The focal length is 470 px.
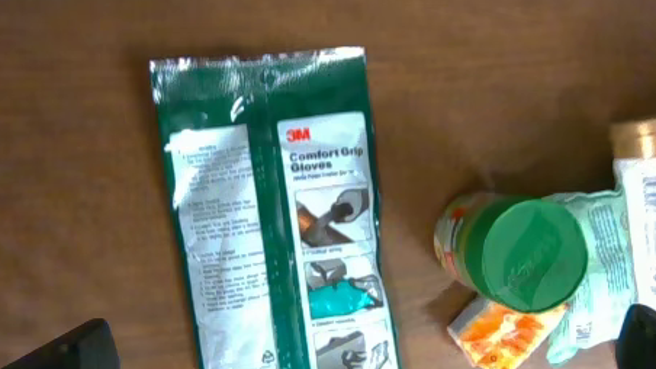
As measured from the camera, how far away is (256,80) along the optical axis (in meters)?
0.313

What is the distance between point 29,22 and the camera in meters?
0.311

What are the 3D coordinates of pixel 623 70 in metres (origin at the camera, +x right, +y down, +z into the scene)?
(0.233, -0.090, 0.354)

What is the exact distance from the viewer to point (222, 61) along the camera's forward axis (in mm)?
306

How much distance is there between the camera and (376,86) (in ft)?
1.097

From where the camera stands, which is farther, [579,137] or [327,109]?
[579,137]

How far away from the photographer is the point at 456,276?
1.033 feet

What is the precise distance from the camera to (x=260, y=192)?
31.3 centimetres

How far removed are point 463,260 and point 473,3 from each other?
0.190 metres

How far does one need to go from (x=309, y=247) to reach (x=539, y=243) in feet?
0.469

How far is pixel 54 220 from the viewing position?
31.4 centimetres

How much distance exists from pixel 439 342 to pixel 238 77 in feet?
0.766

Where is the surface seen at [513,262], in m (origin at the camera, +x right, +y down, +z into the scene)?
(0.107, 0.045, 0.266)

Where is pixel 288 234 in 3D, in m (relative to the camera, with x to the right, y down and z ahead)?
(-0.026, 0.033, 0.314)

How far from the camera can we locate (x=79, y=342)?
86 millimetres

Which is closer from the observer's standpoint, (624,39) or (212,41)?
(212,41)

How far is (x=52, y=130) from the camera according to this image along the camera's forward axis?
31.3 cm

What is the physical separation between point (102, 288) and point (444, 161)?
0.815 ft

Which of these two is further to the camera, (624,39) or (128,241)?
(624,39)

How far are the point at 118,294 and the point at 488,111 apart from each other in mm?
287

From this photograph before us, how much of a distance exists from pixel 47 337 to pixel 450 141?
0.301 m
